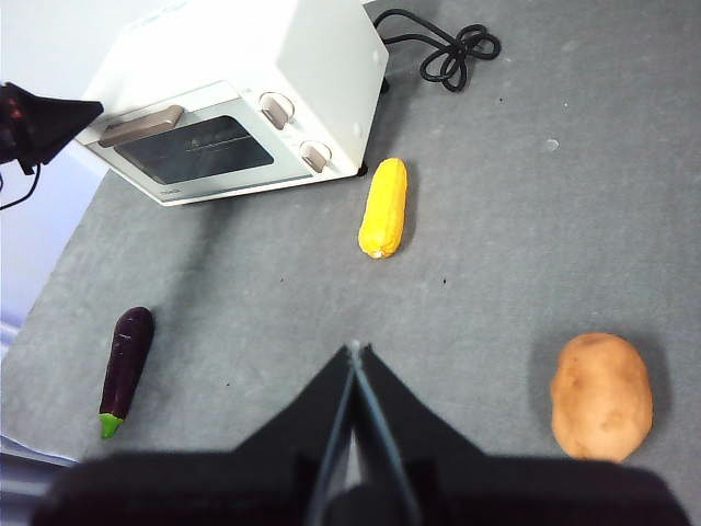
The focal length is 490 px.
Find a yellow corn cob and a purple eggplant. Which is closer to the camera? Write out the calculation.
Yellow corn cob: pixel (383, 207), depth ≈ 53.2 cm
Purple eggplant: pixel (126, 367), depth ≈ 63.0 cm
Compare the depths: 53.2 < 63.0
Closer to the camera: yellow corn cob
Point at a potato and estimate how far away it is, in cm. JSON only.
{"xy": [601, 398], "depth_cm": 32.5}
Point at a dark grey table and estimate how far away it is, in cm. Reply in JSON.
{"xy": [482, 219], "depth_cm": 50.7}
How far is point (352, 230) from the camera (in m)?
0.590
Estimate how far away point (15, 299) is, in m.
1.441
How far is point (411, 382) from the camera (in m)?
0.461
